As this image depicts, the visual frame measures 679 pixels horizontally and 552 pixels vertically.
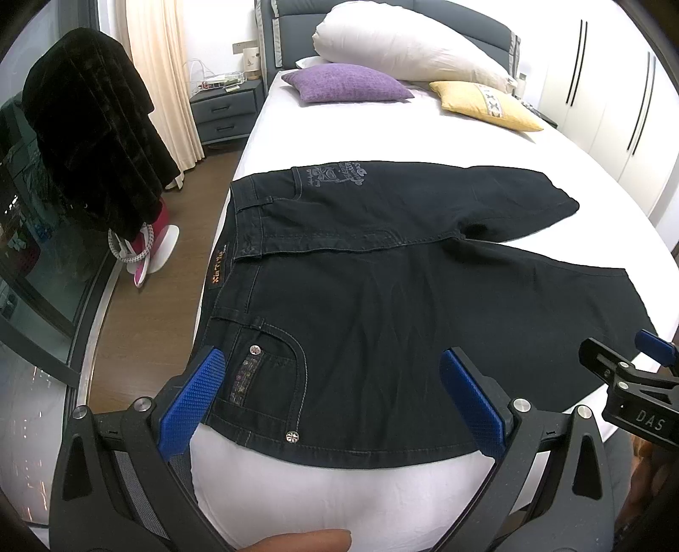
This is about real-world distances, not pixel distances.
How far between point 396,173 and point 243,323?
354 millimetres

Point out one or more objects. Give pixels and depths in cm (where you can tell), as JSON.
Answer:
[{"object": "white bed", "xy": [339, 488], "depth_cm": 17.1}, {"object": "dark garment", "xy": [93, 127]}, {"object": "purple cushion", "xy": [346, 83], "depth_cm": 74.8}, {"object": "yellow cushion", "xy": [484, 104], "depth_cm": 72.0}, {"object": "nightstand", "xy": [224, 111], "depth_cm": 138.7}, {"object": "large white pillow", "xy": [407, 46]}]

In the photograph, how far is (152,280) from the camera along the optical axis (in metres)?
0.977

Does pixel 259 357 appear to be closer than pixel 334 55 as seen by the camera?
Yes

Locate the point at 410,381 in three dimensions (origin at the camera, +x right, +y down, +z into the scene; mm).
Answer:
(70, 96, 219)

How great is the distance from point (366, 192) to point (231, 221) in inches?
8.04

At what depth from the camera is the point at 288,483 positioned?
171mm

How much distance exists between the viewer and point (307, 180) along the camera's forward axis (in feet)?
1.317

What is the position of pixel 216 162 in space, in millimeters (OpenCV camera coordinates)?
(-807, -779, 1559)

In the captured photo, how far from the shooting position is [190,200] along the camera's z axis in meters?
1.313

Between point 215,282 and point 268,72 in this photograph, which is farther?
point 268,72

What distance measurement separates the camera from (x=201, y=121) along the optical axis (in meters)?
1.423

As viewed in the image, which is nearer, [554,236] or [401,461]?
[401,461]

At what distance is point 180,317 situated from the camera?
0.885m

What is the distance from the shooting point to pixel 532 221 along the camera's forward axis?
38.1 centimetres

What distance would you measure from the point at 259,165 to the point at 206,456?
0.515 m

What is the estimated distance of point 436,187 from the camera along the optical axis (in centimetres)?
41.1

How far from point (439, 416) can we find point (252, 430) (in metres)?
0.166
